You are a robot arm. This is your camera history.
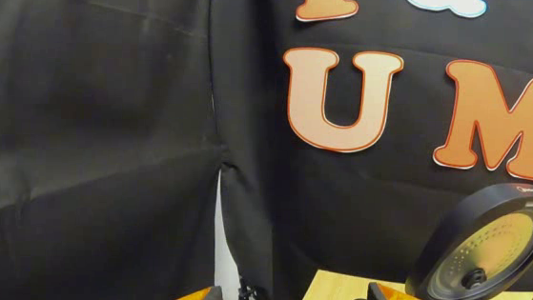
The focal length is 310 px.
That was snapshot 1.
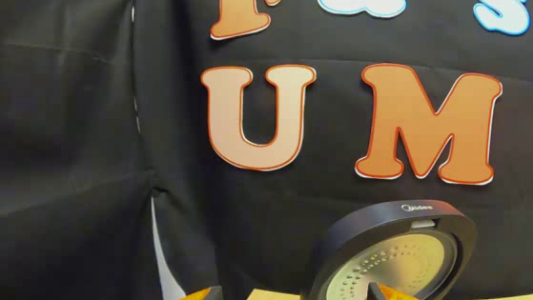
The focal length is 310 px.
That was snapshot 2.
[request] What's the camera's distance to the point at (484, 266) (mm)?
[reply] 647 mm
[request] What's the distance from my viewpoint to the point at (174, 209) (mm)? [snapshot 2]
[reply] 1027 mm
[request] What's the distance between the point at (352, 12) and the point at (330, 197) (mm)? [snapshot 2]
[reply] 576 mm
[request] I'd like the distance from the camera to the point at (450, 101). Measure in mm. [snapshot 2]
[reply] 652 mm
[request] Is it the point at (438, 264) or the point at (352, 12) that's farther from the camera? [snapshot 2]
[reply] The point at (352, 12)
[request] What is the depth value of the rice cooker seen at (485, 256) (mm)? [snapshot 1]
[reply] 340 mm
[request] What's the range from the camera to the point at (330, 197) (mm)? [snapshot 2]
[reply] 802 mm
